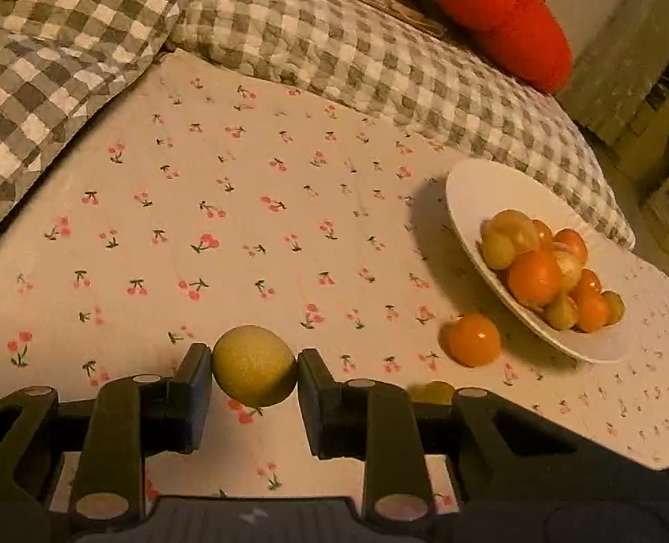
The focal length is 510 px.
(1) Pixel (582, 497) closer than pixel (246, 76)?
Options: Yes | No
Solution: Yes
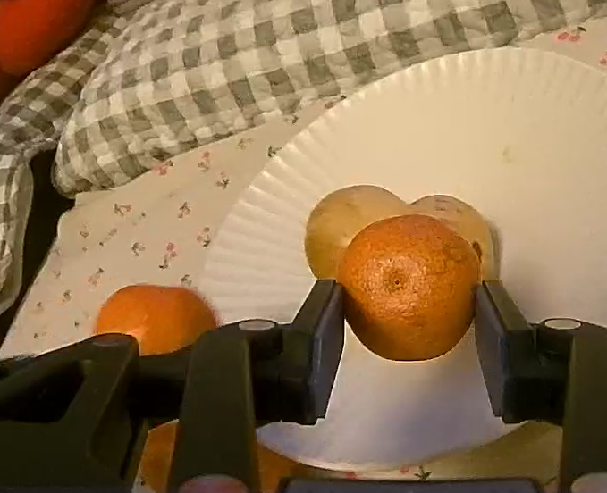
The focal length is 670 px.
(2) Pixel (398, 9) closer than pixel (381, 270)?
Options: No | Yes
Solution: No
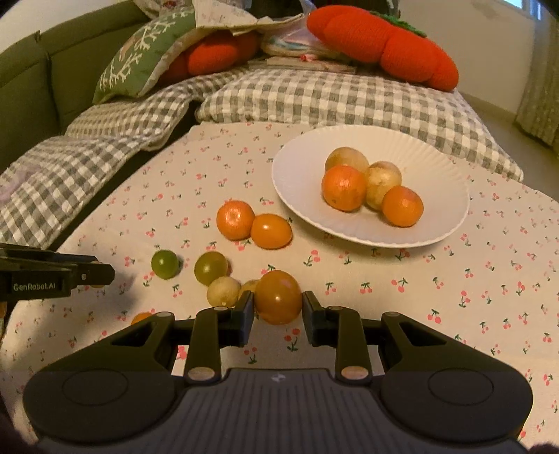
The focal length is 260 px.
(3) Pixel (347, 233) closer than pixel (67, 214)?
Options: No | Yes
Solution: Yes
